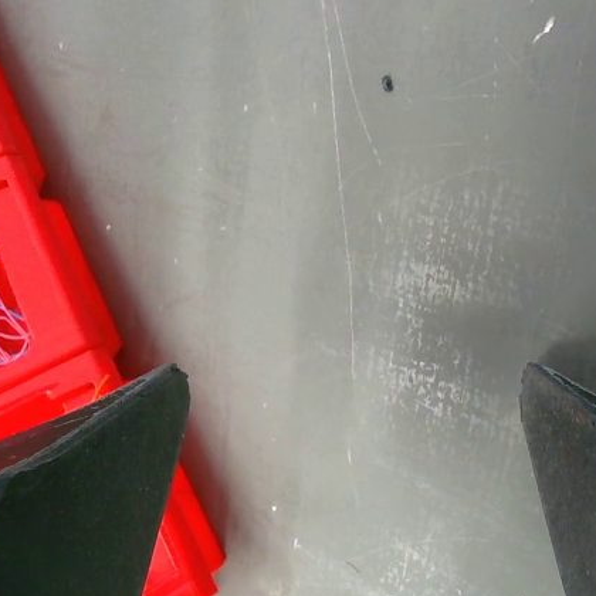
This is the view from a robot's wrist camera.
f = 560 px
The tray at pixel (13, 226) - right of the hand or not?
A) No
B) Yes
A
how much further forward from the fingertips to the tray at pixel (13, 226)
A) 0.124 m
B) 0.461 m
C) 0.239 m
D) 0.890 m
A
